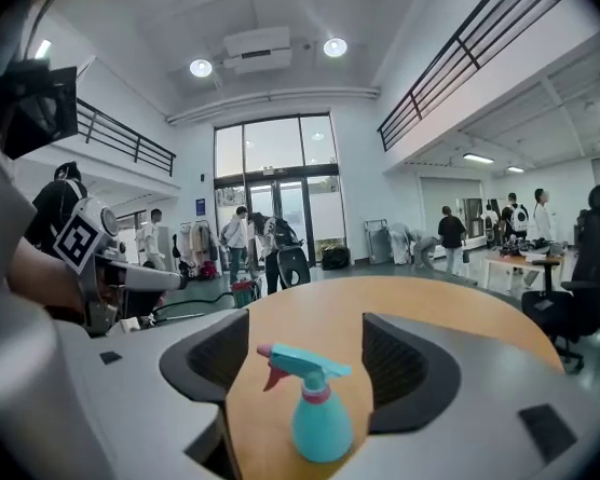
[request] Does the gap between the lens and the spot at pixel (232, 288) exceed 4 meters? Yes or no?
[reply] No
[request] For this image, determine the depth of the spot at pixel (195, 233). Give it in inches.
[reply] 131.9 inches
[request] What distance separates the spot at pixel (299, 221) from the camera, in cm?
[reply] 392.7 centimeters
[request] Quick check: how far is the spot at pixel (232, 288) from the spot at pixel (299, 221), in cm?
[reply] 241.5 centimeters
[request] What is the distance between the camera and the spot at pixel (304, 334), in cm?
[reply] 41.1 centimeters
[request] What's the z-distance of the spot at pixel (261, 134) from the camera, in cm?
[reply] 380.0 centimeters
